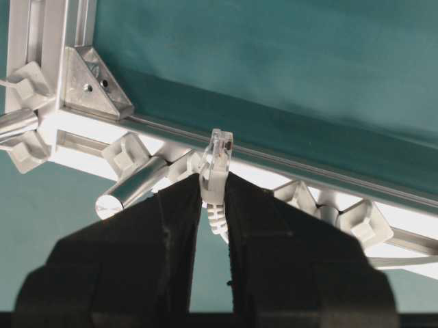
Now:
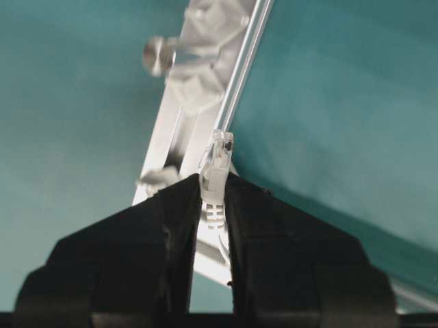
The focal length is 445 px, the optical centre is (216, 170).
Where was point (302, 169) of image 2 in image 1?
[169, 55]
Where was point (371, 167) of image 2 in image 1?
[230, 39]
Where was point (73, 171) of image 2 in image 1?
out of view
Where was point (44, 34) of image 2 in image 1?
out of view
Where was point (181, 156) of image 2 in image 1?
[39, 48]
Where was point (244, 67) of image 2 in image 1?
out of view
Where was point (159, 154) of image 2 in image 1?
[19, 51]
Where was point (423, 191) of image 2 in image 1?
[281, 54]
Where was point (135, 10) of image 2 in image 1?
out of view
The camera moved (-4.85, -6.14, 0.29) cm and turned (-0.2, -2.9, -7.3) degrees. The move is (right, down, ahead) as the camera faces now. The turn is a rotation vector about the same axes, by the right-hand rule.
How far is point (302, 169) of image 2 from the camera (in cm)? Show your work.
Same point in image 1: (169, 55)
Lens distortion: small
Corrected for the turn = (169, 55) rotated by (0.2, 2.9, 7.3) degrees = (207, 50)
Parallax in y = 50 − 169 = -119 px
Pixels from centre = 50 − 170 = -120 px
Depth = (focal length × move down − pixels from centre × move ahead) / parallax = (445 × (-6.14) − (-120) × 0.29) / (-119) = (-2732.3 − (-34.8)) / (-119) = -2697.5 / (-119) = 22.7 cm
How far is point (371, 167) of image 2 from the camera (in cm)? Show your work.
Same point in image 1: (230, 39)
Lens distortion: small
Corrected for the turn = (230, 39) rotated by (0.2, 2.9, 7.3) degrees = (269, 41)
Parallax in y = 41 − 167 = -126 px
Pixels from centre = 41 − 170 = -129 px
Depth = (focal length × move down − pixels from centre × move ahead) / parallax = (445 × (-6.14) − (-129) × 0.29) / (-126) = (-2732.3 − (-37.41)) / (-126) = -2694.89 / (-126) = 21.4 cm
